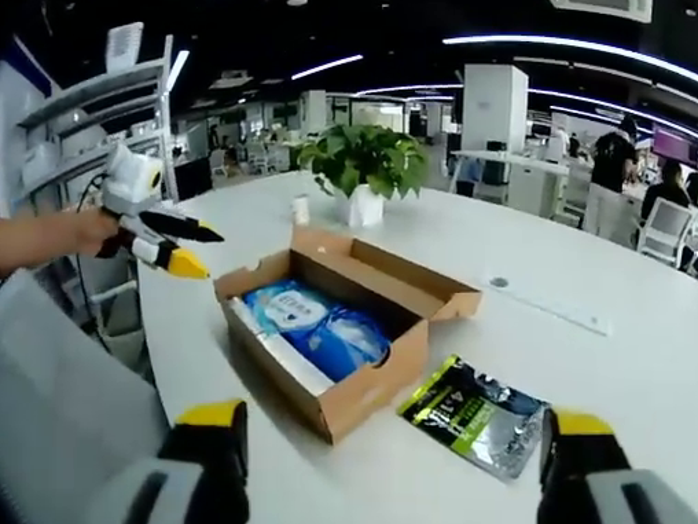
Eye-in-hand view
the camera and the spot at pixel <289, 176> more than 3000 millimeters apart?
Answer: nope
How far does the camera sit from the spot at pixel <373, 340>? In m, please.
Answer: The depth is 0.32 meters.
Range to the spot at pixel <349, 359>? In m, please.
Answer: Estimated at 0.29 meters.
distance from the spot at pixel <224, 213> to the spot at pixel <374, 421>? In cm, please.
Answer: That's roughly 103 centimeters.
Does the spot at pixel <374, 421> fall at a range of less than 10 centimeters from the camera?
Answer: nope
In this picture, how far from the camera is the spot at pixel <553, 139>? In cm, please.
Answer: It's roughly 408 centimeters from the lens.
